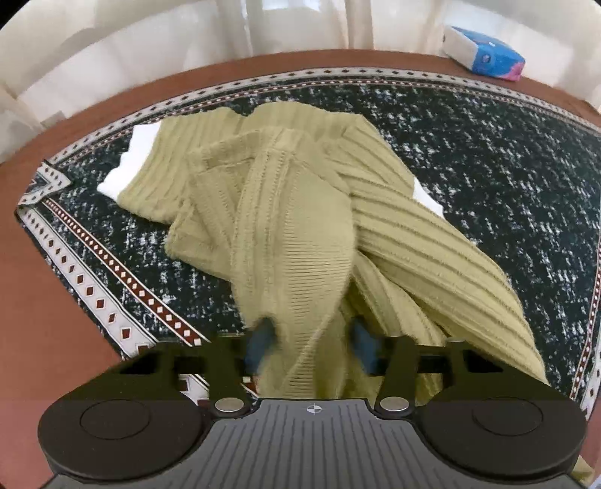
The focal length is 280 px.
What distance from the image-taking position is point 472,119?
0.25 meters

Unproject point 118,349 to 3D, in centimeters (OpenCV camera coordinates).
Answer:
(-14.1, 6.6, 16.0)

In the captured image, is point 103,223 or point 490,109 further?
point 490,109

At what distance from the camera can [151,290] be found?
0.18m

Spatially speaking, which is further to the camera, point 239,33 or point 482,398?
point 239,33

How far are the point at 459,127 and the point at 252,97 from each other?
220 mm

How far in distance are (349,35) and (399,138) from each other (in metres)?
0.23

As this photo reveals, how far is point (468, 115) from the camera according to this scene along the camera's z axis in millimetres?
252

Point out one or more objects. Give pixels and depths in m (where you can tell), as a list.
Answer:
- dark cloth (488,169): 0.219 m
- brown wooden table (45,339)

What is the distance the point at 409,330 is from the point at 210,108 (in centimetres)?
27.8

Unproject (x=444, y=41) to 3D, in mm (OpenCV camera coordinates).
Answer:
(210, -344, 309)

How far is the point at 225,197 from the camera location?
17.0cm

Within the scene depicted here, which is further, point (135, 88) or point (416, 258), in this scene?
point (135, 88)

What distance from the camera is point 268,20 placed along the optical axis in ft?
0.90

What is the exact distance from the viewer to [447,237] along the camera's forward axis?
133 millimetres

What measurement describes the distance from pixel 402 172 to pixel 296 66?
0.22 meters

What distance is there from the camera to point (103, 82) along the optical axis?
295mm

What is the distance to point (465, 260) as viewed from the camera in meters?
0.13
